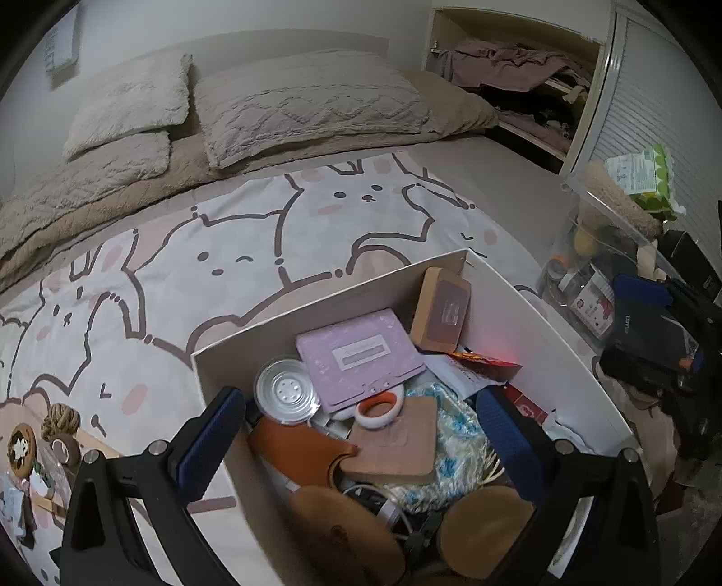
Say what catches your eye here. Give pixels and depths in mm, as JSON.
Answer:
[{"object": "lilac case", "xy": [361, 354], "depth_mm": 221}, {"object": "metal lid", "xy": [285, 390], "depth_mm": 212}, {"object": "tan square tin", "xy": [440, 311], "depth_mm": 244}, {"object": "bunny-print bedspread", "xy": [253, 253], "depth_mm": 388}]

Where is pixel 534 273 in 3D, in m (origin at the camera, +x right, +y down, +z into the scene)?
(0.312, -0.063, 0.417)

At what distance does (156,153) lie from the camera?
445mm

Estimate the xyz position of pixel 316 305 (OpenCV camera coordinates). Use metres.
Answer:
(-0.031, -0.003, 0.202)

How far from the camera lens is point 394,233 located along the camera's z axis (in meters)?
0.436

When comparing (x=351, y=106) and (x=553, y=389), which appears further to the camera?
(x=351, y=106)

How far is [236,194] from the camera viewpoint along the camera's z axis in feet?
1.497

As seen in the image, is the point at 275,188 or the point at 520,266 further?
the point at 275,188

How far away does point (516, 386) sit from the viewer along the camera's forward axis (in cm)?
25.2

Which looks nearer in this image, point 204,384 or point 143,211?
point 204,384

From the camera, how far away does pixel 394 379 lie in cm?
21.8

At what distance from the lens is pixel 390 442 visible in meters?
0.175

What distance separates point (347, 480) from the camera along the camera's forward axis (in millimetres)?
164

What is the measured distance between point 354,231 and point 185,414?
0.352 m

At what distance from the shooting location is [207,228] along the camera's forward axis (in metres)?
0.408

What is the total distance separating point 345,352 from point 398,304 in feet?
0.240

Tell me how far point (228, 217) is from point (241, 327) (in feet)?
0.781

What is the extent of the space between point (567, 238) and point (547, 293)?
10.5 centimetres
